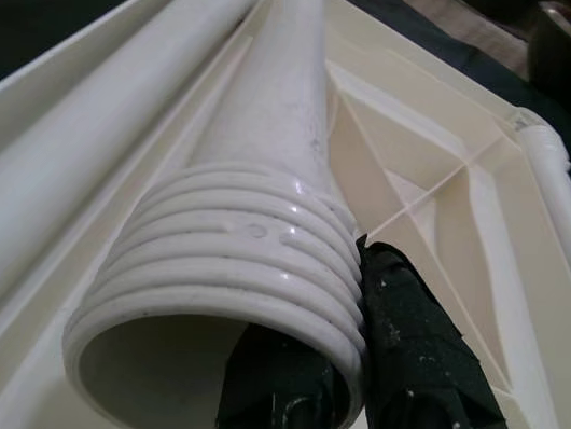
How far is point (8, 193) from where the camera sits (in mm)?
116

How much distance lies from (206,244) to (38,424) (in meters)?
0.080

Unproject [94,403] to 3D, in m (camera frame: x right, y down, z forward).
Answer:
(-0.031, 0.031, 0.072)

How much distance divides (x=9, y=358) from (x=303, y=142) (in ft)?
0.300

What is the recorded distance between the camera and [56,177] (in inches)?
4.95

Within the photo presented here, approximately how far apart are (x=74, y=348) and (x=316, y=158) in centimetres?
6.1

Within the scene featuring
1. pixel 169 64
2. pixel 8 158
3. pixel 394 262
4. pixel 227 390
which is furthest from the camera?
pixel 169 64

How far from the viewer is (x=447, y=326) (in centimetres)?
6.6

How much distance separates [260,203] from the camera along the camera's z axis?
0.225 ft

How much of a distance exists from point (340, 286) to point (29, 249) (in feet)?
0.299

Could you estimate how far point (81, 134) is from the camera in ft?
0.450

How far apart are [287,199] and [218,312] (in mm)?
23

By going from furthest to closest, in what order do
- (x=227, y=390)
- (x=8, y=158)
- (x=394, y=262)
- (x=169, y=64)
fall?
(x=169, y=64)
(x=8, y=158)
(x=394, y=262)
(x=227, y=390)

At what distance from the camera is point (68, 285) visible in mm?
129

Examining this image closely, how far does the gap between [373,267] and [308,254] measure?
0.052ft

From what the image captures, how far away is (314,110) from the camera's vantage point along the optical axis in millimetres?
114

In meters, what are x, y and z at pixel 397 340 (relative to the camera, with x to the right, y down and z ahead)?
(0.016, 0.018, 0.062)

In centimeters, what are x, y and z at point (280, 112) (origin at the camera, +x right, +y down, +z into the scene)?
(-0.1, -2.5, 10.7)

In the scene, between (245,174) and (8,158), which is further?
(8,158)

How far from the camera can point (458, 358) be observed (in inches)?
2.44

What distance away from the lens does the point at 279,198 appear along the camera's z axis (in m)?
0.071

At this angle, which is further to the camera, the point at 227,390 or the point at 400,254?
the point at 400,254
